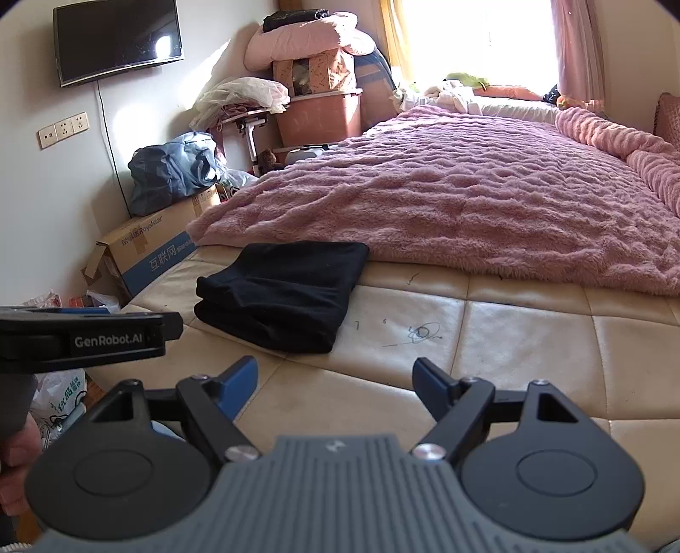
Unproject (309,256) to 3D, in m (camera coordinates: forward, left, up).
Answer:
(0.532, 0.045, 0.050)

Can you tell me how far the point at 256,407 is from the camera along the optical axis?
33.1 cm

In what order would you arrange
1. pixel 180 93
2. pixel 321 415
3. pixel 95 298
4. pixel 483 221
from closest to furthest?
pixel 321 415
pixel 483 221
pixel 95 298
pixel 180 93

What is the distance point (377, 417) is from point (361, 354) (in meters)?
0.094

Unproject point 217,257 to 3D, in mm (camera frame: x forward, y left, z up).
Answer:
(666, 261, 64)

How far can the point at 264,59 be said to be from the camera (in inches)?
66.66

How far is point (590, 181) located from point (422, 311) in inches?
29.89

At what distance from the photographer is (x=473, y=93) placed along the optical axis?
6.556 feet

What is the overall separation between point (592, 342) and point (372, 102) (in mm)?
2265

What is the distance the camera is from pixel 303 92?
184.0cm

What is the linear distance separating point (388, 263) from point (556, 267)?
0.286 meters

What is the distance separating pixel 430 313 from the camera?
424 mm

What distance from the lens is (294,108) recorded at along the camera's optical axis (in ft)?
6.259

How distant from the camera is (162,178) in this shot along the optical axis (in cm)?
118.6

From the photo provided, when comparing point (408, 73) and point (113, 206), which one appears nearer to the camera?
point (113, 206)

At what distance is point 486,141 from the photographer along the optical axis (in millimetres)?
1100

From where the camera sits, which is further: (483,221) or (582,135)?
(582,135)

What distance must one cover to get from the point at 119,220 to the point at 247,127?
90.4 cm

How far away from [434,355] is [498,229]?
0.281m

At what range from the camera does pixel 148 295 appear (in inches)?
22.74

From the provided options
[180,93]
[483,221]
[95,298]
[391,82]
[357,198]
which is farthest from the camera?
[391,82]

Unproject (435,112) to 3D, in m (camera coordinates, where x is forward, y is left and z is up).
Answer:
(1.818, -0.660, 1.152)

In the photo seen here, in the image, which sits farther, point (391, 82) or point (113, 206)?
point (391, 82)
